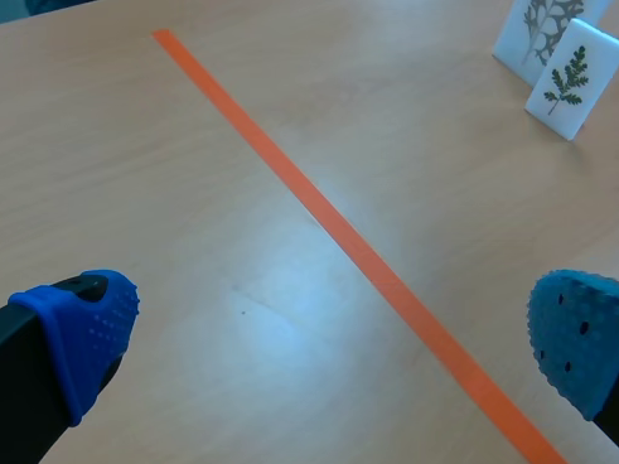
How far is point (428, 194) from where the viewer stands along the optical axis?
0.420 metres

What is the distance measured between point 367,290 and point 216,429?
14.1 centimetres

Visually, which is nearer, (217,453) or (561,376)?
(561,376)

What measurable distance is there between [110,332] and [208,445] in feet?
0.696

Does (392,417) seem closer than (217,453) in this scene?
No

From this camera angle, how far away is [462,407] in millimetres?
304

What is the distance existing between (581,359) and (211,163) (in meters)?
0.367

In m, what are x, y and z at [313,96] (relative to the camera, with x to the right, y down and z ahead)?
(0.003, -0.131, 0.493)

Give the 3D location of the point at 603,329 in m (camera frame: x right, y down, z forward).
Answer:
(0.052, 0.017, 0.087)

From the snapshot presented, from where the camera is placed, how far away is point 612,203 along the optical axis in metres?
0.430

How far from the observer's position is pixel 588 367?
9.1 centimetres

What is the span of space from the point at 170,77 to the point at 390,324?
1.079 feet

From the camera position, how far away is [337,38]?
0.561 metres

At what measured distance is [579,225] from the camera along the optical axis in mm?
412

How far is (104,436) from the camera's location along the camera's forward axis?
277mm

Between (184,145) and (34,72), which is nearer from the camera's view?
(184,145)

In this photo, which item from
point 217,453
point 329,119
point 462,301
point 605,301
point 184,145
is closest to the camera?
point 605,301

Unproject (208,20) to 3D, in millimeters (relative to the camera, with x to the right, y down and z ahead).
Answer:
(-112, -234, 565)

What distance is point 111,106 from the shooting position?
46.3cm

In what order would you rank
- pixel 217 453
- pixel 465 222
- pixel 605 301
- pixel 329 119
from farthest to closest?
pixel 329 119
pixel 465 222
pixel 217 453
pixel 605 301

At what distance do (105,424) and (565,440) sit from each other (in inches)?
10.94

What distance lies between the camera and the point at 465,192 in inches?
16.76

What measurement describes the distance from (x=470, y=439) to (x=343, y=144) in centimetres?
26.7
